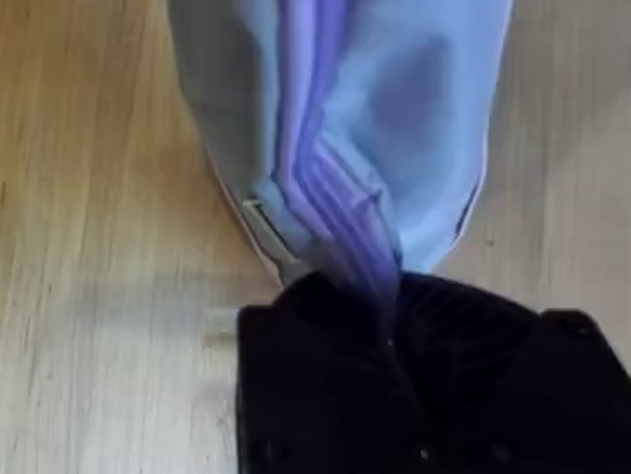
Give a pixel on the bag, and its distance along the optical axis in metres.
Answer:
[341,89], 0.151 metres

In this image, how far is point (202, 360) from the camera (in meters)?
0.264

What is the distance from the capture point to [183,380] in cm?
26.3

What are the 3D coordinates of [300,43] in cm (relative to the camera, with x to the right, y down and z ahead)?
(-0.4, -4.2, 13.9)

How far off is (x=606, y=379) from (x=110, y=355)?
199mm

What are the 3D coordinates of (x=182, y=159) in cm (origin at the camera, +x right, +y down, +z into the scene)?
(-6.1, -3.5, 27.7)

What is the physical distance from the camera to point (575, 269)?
278 millimetres

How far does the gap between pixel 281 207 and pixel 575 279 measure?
16.8 centimetres

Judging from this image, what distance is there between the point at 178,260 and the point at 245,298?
0.112ft

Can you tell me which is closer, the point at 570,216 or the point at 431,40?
the point at 431,40

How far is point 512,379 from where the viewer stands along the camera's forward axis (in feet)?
0.412

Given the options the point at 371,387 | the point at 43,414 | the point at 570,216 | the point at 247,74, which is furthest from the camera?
the point at 570,216

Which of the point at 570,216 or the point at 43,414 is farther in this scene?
the point at 570,216

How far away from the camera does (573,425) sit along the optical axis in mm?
114

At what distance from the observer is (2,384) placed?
258 mm

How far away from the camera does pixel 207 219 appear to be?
27.4cm

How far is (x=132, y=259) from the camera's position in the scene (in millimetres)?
269

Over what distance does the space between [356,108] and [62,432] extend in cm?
19.5
